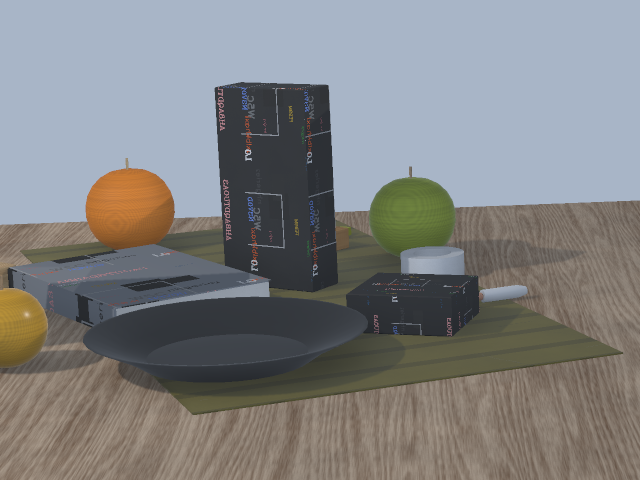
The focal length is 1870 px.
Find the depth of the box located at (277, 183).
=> Close to 1.53 m.
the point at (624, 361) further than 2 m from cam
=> No.
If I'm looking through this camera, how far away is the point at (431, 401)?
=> 1.21 m from the camera.
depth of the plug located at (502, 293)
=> The camera is 1.47 m from the plug located at (502, 293).
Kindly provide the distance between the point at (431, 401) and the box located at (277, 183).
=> Best guess: 0.37 m.
